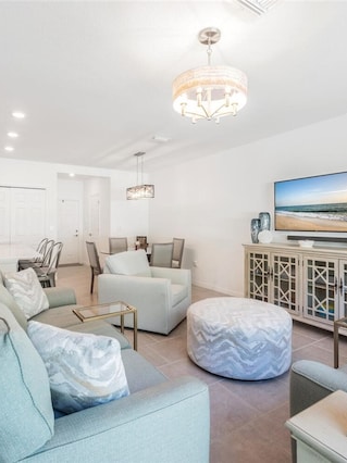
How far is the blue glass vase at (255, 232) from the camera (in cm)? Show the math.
Opposite edges: (255, 218), (255, 243)
Physical size: about 37.0 cm
Apparent size = 243 - 218 = 25 px
Focal length: about 290 px
Depth = focal length * physical size / apparent size = 290 * 37.0 / 25 = 429.2 cm
